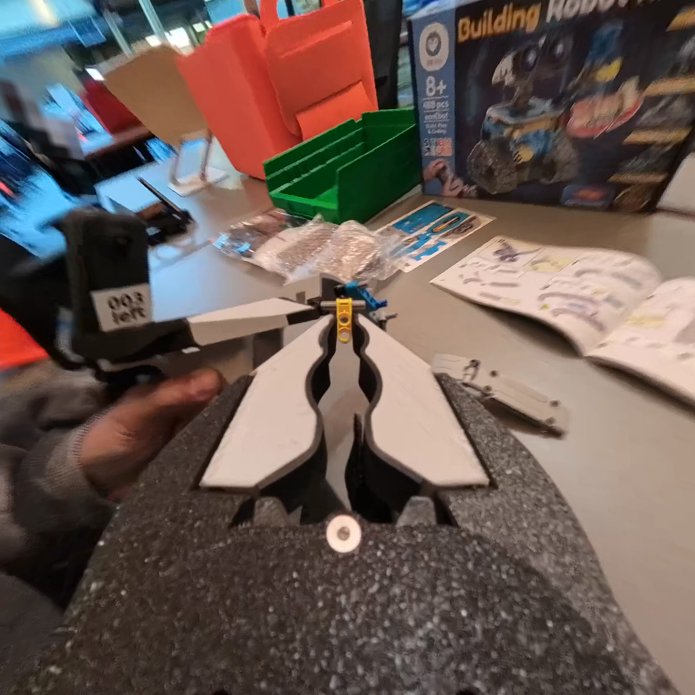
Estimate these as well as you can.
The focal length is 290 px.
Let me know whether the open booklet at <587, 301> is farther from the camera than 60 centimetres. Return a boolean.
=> False
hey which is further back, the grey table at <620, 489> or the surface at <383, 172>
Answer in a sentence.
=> I'd go with the surface at <383, 172>.
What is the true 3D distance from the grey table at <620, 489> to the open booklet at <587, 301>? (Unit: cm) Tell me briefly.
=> Straight line: 16.3 centimetres.
